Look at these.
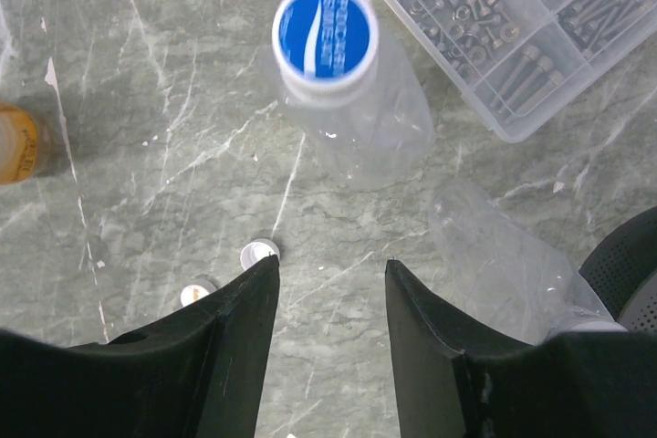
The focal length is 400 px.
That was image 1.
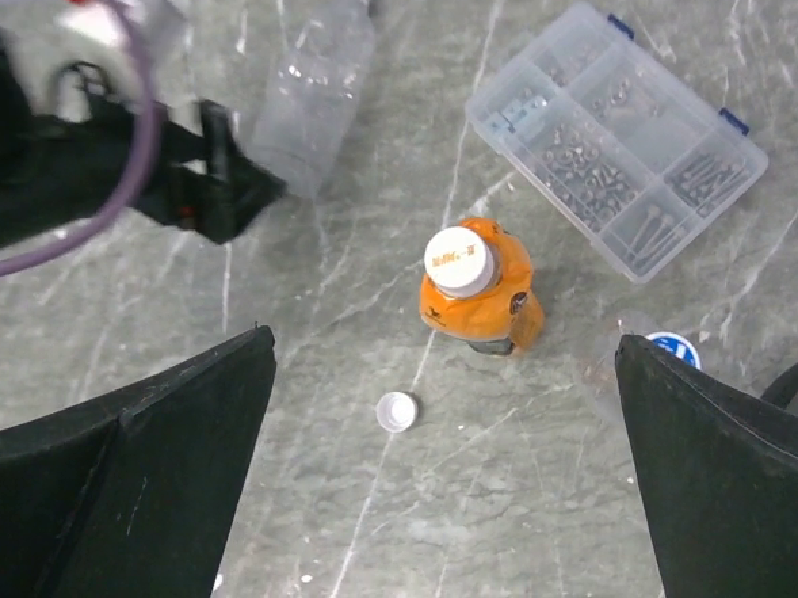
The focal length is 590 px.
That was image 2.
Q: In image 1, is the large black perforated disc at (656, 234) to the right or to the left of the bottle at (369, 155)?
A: right
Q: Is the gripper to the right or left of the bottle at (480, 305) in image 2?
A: left
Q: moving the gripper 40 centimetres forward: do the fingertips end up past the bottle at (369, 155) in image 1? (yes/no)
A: Yes
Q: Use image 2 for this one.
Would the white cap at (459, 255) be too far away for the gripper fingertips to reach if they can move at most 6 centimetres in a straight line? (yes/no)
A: Yes
